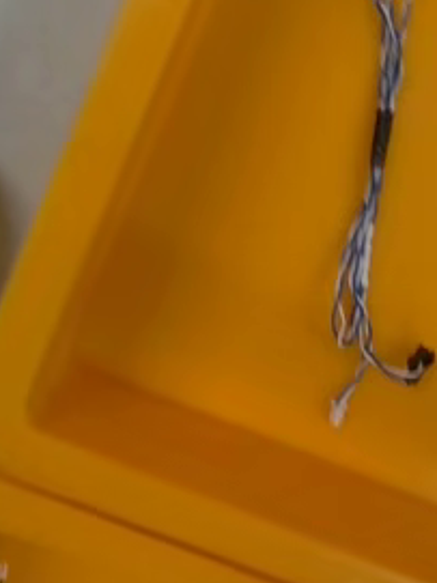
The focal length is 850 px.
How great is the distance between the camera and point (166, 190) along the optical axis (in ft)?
0.956

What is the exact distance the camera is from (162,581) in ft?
0.812

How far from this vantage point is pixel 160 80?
0.738 ft

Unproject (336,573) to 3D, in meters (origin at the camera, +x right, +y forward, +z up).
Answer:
(0.034, 0.251, -0.082)

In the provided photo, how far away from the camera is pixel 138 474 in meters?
0.242

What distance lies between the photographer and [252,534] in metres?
0.247

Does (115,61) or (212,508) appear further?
(212,508)

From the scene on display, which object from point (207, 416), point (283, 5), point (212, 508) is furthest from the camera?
point (207, 416)

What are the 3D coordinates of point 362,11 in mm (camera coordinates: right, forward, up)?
(48, 284, 93)

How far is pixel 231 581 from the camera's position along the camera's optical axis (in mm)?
249

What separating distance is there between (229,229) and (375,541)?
0.369 ft

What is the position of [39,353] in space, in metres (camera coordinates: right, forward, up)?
(-0.049, 0.233, -0.017)

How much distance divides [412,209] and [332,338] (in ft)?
0.173

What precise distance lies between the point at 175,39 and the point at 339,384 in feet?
0.464

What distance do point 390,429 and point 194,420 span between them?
0.071 m

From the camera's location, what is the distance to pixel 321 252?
0.298m

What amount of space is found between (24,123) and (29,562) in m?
0.159

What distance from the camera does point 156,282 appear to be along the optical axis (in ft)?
0.973

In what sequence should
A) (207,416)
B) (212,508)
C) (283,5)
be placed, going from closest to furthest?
(212,508)
(283,5)
(207,416)

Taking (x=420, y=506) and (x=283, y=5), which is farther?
(x=420, y=506)

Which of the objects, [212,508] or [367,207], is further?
[367,207]

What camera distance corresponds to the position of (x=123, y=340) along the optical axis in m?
0.299
